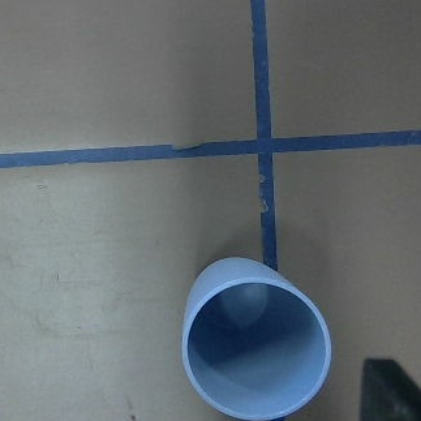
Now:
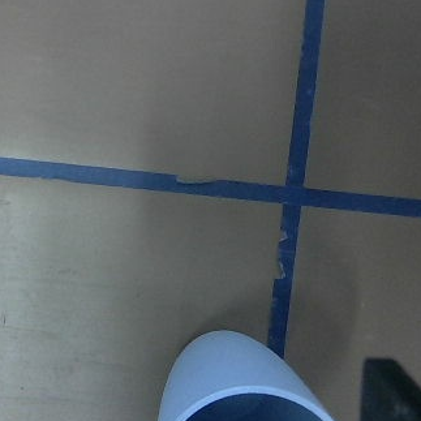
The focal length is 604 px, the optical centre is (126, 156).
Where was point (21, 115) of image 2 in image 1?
[45, 117]
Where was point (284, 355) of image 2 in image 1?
[277, 270]
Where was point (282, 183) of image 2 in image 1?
[254, 137]
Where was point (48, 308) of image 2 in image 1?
[89, 262]
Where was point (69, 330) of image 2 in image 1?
[108, 277]
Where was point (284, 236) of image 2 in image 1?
[263, 178]
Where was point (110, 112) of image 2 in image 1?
[112, 104]
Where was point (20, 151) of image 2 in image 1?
[48, 145]
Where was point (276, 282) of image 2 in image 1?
[262, 215]
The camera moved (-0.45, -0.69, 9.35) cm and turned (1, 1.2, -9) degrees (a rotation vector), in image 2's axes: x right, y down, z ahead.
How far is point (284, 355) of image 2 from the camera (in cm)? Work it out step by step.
Same point in image 1: (277, 270)
Lens distortion: small
Without the rotation = (277, 270) rotated by (-1, -1.2, 9) degrees = (244, 302)
Disparity in y = 302 - 355 = -53 px
Pixels from centre = 302 - 156 = 146 px
Depth = (focal length × move down - pixels from centre × move ahead) / disparity = (604 × (-0.69) - 146 × 9.35) / (-53) = (-416.76 - 1365.1) / (-53) = -1781.86 / (-53) = 33.6 cm
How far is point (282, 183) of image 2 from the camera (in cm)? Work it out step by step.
Same point in image 1: (254, 137)
Lens distortion: small
Without the rotation = (254, 137) rotated by (-1, -1.2, 9) degrees = (241, 167)
Disparity in x = 241 - 282 = -41 px
Pixels from centre = 241 - 126 = 115 px
Depth = (focal length × move right - pixels from centre × move ahead) / disparity = (604 × (-0.45) - 115 × 9.35) / (-41) = (-271.8 - 1075.25) / (-41) = -1347.05 / (-41) = 32.9 cm
